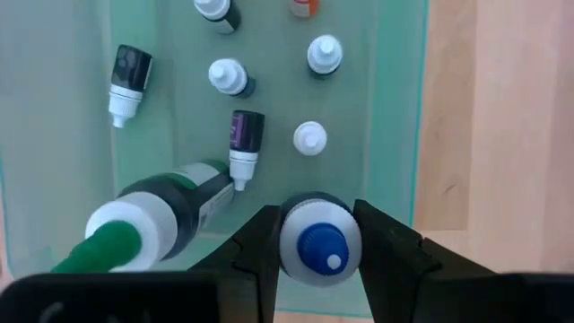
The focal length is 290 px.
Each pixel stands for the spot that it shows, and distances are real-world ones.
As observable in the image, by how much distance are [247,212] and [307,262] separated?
10.8 centimetres

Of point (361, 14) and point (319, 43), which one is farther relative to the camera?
point (361, 14)

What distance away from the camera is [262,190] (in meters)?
0.184

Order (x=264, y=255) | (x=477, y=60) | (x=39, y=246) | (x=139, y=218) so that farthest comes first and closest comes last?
(x=39, y=246) → (x=477, y=60) → (x=139, y=218) → (x=264, y=255)

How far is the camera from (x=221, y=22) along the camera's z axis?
0.158 metres

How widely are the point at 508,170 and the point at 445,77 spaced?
6.6 centimetres

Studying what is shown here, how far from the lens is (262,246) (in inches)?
2.71

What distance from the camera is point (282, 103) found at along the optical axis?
17.7cm

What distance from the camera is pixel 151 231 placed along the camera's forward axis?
0.096 metres

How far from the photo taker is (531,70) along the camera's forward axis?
15.9 cm

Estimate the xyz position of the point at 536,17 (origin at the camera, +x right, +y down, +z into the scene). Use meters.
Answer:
(0.133, -0.078, 0.155)

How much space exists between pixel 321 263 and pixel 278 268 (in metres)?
0.014

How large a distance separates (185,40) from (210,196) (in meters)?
0.103

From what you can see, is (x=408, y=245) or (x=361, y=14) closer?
(x=408, y=245)

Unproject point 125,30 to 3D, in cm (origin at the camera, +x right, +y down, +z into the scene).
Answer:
(-10.3, -8.3, 18.0)

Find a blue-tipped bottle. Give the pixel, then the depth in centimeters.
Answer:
[320,241], 8.3 centimeters

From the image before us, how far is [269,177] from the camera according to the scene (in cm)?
18.3

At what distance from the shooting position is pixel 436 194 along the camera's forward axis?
0.569ft
